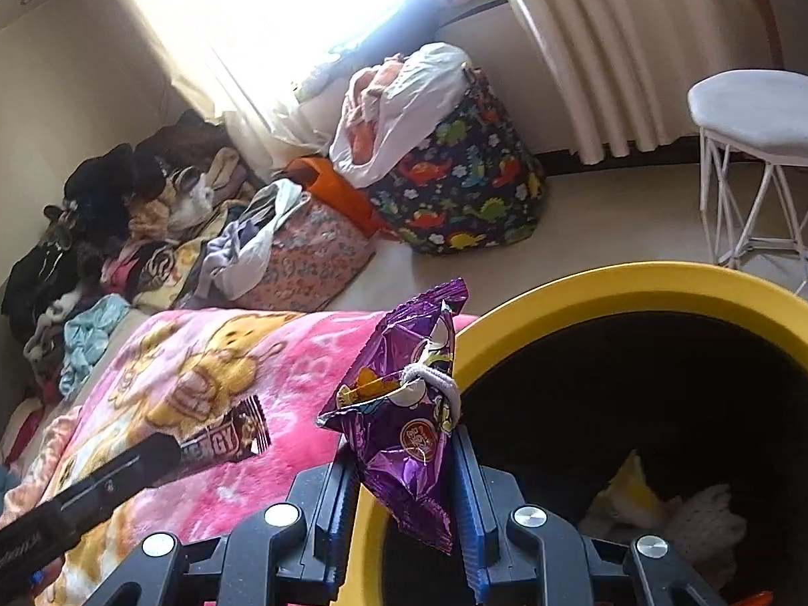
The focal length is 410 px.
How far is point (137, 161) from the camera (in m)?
1.340
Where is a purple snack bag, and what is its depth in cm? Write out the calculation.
Position in the image: (394, 423)
Opposite edges: (324, 408), (450, 416)
Apparent size = sqrt((450 - 324)**2 + (416 - 408)**2) = 126 px
Actual size ~ 3.5 cm
Distance = focal length * actual size / apparent size = 410 * 3.5 / 126 = 11.4 cm
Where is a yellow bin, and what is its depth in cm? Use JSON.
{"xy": [706, 369], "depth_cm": 18.7}
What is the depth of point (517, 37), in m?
0.944
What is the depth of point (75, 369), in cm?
104.6
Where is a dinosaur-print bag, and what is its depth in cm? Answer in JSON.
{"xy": [469, 186], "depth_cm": 104.7}
